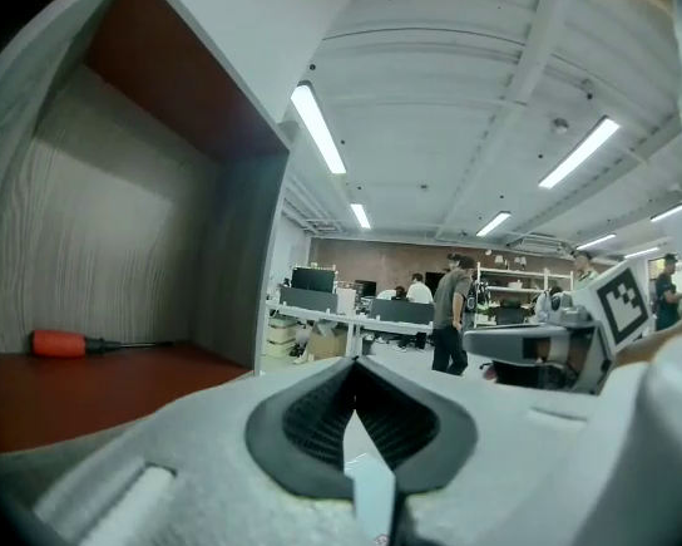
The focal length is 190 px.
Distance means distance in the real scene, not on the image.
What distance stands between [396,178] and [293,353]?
311.0 centimetres

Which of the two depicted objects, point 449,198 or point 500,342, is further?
point 449,198

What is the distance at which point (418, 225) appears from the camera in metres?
4.107

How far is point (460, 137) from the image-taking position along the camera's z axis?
63.23 inches

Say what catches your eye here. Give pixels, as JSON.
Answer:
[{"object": "orange-handled screwdriver", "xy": [63, 343]}]

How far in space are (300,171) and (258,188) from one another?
122.78 inches

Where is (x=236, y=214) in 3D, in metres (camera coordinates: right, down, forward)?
(-0.138, -0.076, 0.228)

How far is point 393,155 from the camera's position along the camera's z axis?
2.198 metres

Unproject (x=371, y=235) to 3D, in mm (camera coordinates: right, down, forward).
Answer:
(767, -950, 4646)

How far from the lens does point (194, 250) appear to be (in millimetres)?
234

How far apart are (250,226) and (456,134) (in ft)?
8.040

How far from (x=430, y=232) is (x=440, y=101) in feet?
11.139

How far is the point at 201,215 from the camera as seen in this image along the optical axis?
23.7 centimetres

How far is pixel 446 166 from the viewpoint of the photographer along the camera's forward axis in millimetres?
2169

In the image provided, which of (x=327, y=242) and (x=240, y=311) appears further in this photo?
(x=327, y=242)

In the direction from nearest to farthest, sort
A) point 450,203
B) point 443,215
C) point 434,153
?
point 434,153 → point 450,203 → point 443,215

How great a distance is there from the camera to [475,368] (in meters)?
2.445

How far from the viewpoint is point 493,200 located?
2633 mm
